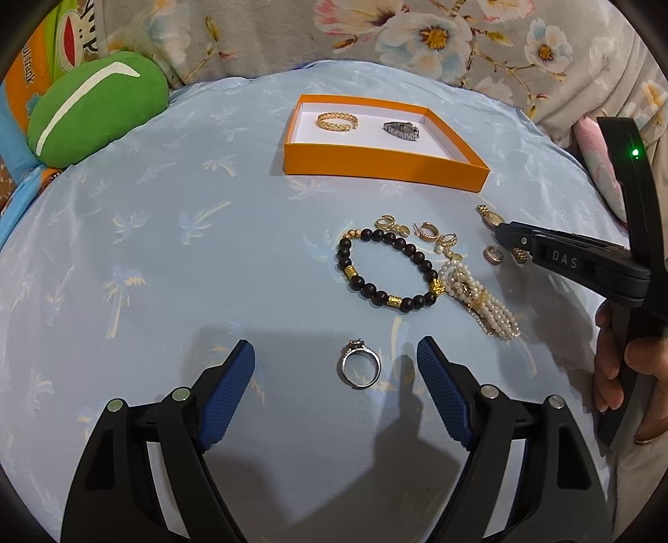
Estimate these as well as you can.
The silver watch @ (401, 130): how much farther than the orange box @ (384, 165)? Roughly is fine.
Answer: 89mm
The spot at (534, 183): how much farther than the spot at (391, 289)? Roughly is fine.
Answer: 128mm
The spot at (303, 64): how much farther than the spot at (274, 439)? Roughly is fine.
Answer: 338mm
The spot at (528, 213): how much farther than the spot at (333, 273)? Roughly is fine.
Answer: 76mm
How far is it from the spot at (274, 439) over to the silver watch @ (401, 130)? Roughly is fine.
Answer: 360mm
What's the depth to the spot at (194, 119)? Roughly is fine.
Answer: 320mm
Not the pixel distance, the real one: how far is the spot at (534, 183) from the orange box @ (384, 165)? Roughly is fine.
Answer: 263mm
